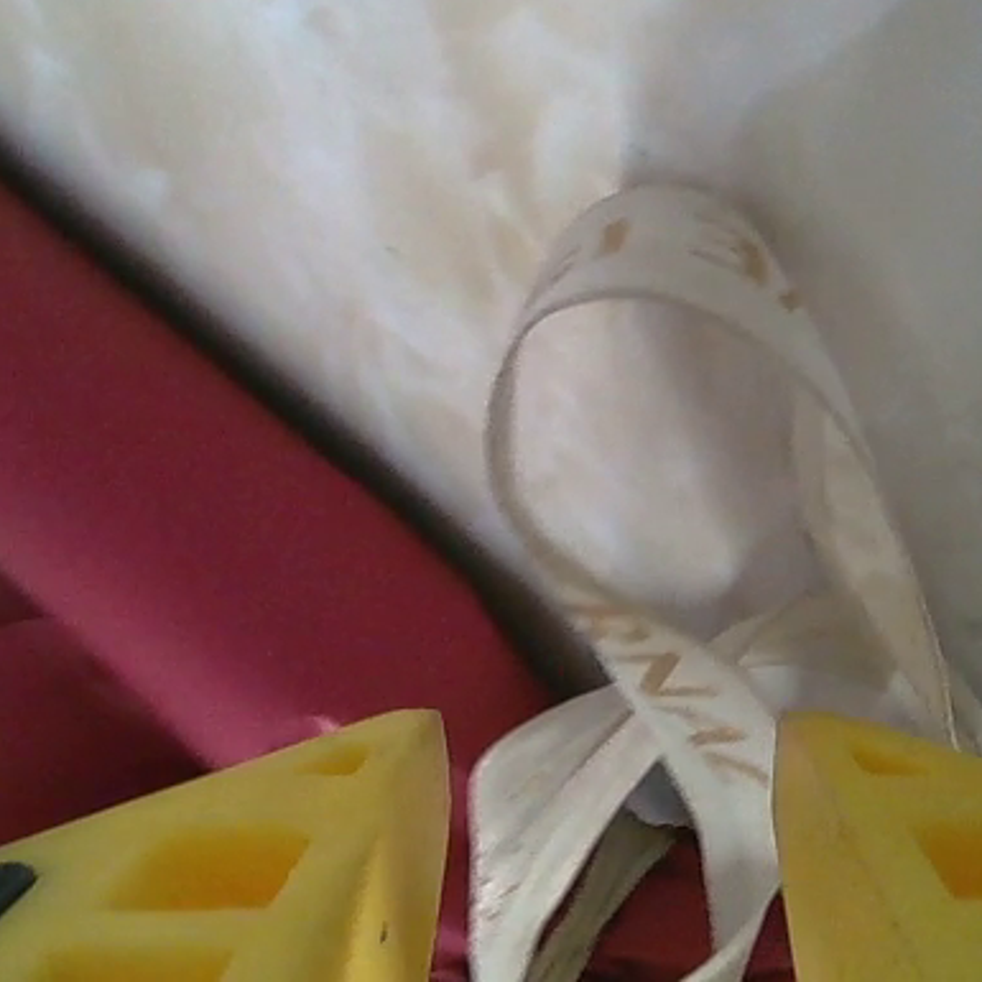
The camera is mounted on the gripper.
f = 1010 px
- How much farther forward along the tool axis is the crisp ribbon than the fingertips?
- 0.015m
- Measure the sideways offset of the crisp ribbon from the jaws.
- 0.008m right
